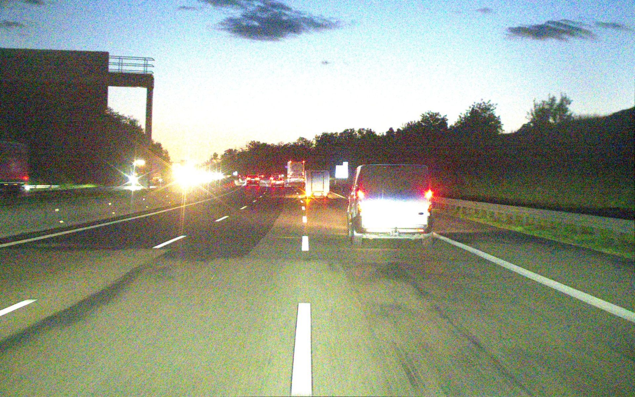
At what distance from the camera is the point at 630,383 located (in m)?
8.91

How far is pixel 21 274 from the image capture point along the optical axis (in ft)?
60.0

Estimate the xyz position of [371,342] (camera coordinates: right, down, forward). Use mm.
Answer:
(543, 1435, 11035)

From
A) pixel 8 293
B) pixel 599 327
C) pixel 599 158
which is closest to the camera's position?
pixel 599 327

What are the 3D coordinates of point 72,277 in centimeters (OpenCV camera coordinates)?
(-385, 130, 1795)

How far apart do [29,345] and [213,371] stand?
2.27m

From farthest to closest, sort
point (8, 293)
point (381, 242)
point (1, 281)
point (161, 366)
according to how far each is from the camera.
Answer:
point (381, 242)
point (1, 281)
point (8, 293)
point (161, 366)

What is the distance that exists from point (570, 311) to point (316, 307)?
316 centimetres

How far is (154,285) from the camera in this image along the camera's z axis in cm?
1663

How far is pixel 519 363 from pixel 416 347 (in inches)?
49.5

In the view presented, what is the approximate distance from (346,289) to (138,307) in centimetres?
370

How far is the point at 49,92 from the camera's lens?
225 feet

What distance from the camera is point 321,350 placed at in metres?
10.5

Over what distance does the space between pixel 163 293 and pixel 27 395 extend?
7.31 metres

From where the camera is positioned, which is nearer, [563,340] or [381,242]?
[563,340]

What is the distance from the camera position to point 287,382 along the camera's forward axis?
8.83m

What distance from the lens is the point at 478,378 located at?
907 centimetres

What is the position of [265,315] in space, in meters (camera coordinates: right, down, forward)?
(-0.59, 1.40, 13.21)

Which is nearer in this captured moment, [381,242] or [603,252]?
[603,252]

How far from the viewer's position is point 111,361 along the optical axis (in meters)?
9.74

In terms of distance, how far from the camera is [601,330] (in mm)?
12115

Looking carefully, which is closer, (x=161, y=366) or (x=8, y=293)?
(x=161, y=366)

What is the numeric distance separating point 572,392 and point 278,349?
3153mm
